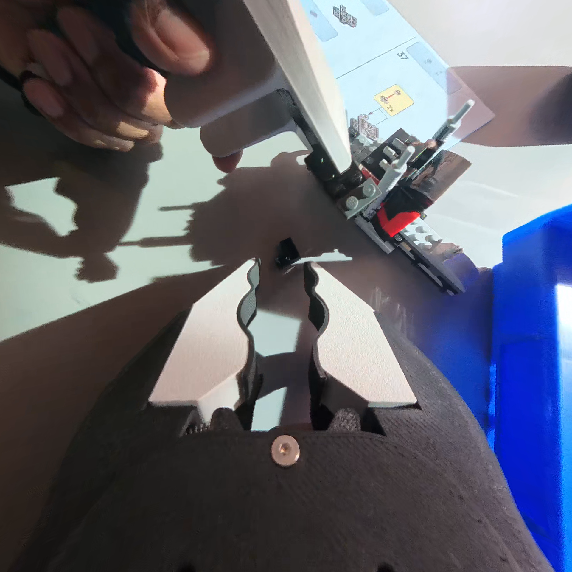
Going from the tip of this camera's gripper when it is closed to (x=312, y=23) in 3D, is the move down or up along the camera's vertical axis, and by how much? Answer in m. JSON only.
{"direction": "up", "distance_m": 0.201}

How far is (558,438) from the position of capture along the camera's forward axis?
0.10m

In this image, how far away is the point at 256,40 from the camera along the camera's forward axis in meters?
0.08

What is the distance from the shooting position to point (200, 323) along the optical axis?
0.09 meters

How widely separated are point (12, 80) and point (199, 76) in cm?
12.4

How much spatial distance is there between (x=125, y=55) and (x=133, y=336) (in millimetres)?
134

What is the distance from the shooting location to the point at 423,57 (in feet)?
0.66

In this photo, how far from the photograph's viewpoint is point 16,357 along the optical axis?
132mm

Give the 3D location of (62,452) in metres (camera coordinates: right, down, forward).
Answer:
(-0.116, 0.087, 0.125)

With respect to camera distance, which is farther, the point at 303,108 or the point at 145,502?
the point at 303,108

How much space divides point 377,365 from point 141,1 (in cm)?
13.7

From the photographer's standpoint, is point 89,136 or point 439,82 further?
point 439,82

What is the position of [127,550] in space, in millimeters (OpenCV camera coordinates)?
(-25, 42, 38)

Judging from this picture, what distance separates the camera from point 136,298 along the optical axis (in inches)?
5.68

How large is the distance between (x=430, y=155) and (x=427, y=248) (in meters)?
0.05

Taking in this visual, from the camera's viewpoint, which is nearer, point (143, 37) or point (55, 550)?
point (55, 550)

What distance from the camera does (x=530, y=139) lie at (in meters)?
0.20

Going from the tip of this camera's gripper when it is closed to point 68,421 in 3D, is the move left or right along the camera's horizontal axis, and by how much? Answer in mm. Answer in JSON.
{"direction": "left", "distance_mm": 114}

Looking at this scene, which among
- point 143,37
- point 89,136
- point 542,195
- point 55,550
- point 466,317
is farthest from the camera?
point 542,195

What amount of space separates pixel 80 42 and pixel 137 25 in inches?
1.55

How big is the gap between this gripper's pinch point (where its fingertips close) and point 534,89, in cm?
27.1

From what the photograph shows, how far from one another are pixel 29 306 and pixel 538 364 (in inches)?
10.46

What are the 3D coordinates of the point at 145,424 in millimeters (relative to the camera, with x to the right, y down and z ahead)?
(-34, 33, 58)

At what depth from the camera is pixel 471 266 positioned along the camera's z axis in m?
0.15

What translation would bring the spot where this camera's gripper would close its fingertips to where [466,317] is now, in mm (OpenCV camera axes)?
(122, 36, 7)

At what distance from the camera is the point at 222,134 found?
12.1cm

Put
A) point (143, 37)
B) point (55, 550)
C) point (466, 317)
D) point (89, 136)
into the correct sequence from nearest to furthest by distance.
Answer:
point (55, 550), point (143, 37), point (89, 136), point (466, 317)
